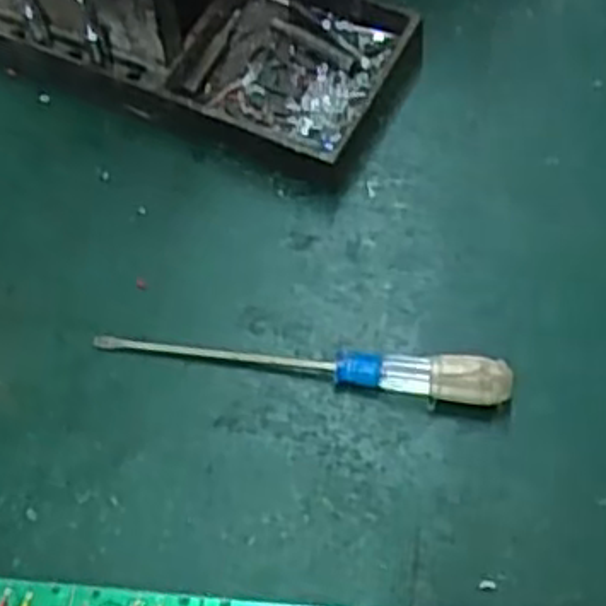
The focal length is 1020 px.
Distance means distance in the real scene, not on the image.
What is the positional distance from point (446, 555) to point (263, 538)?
0.052m

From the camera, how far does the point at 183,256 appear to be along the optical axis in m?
0.340

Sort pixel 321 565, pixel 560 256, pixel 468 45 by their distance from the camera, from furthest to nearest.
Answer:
1. pixel 468 45
2. pixel 560 256
3. pixel 321 565

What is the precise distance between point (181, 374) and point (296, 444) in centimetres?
4.2

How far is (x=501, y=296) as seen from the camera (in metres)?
0.325

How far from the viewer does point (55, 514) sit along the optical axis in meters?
0.297

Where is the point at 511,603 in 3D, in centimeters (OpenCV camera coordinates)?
(5.7, 8.3, 27.8)

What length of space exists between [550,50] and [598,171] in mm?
57

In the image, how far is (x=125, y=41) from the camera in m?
0.357

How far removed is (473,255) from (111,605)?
158 mm

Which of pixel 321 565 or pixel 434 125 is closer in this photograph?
pixel 321 565

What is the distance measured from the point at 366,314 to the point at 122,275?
8.1 cm

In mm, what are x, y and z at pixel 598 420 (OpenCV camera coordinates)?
(88, 35, 303)

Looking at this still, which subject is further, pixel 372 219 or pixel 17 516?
pixel 372 219

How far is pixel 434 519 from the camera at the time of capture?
0.290 metres

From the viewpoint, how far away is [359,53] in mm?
372

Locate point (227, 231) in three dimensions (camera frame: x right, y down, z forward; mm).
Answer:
(-25, -24, 345)

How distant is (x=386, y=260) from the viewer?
1.097 feet

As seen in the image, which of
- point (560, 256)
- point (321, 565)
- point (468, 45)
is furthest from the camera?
point (468, 45)

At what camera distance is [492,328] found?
0.318m

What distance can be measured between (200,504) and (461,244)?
0.120 m

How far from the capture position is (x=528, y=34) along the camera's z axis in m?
0.386

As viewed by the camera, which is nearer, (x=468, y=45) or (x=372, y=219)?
(x=372, y=219)
